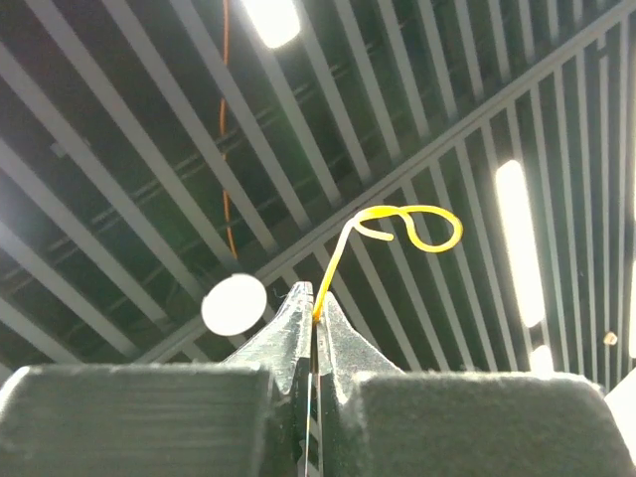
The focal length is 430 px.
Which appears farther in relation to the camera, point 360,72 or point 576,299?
point 576,299

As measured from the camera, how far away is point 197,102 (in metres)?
1.311

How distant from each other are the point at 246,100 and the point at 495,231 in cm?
150.7

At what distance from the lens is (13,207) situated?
1.186 m

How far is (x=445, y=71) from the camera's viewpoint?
1701 mm

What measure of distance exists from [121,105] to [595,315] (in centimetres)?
339.6

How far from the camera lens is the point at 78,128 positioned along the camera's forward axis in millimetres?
1189

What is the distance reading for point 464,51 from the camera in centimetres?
172.1

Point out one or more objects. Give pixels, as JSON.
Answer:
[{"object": "yellow cable", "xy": [410, 221]}]

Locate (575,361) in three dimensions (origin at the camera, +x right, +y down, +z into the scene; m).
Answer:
(2.013, 0.958, 3.306)

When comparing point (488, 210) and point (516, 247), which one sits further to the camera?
point (516, 247)

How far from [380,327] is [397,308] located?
0.130m

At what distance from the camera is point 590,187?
8.140 ft

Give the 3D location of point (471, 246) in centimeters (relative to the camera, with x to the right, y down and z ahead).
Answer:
(78.1, 4.3, 217.9)

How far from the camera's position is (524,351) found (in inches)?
112.75

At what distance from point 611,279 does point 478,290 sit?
140.0cm

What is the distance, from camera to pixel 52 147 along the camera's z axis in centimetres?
117.7

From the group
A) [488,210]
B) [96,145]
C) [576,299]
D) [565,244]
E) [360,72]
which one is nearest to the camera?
[96,145]
